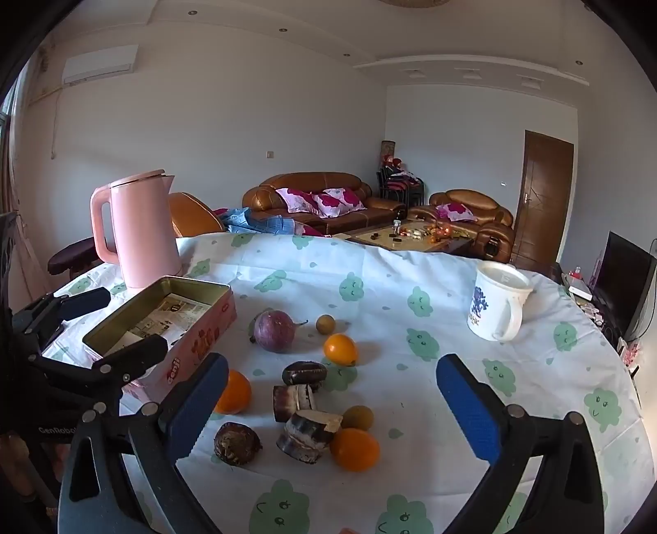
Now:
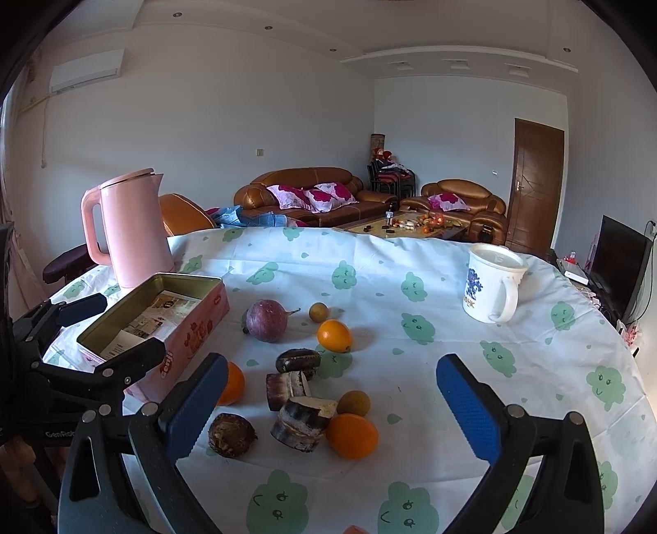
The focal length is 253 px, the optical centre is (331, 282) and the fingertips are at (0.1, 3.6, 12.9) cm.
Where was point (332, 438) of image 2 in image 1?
[336, 451]
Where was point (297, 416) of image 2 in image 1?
[303, 430]
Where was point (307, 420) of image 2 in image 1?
[313, 434]
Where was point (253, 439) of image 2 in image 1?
[258, 449]
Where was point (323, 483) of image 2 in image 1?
[325, 493]
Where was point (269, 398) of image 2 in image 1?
[275, 410]
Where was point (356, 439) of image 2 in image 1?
[358, 452]
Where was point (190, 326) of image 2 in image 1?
[198, 333]
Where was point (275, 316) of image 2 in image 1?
[283, 328]
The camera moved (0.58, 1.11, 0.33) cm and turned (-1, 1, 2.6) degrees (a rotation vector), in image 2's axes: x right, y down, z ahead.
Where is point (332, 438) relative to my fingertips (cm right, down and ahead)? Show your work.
In image 1: (336, 451)
Lens distortion: too large to triangulate
Depth ≈ 16.1 cm
Right of the camera ≈ 0.1 cm
Down from the camera ≈ 11.5 cm
Offset = (right, down, depth) - fingertips = (0.1, 11.5, 16.1) - (0.1, 3.6, 12.9) = (0.0, 7.9, 3.2) cm
Between the fingers? no
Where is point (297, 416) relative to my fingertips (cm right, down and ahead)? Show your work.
In image 1: (303, 430)
Lens distortion: too large to triangulate
Depth ≈ 15.6 cm
Right of the camera ≈ -2.4 cm
Down from the camera ≈ 9.2 cm
Offset = (right, down, depth) - fingertips = (-2.4, 9.2, 15.6) - (0.1, 3.6, 12.9) = (-2.5, 5.6, 2.7) cm
Between the fingers? no
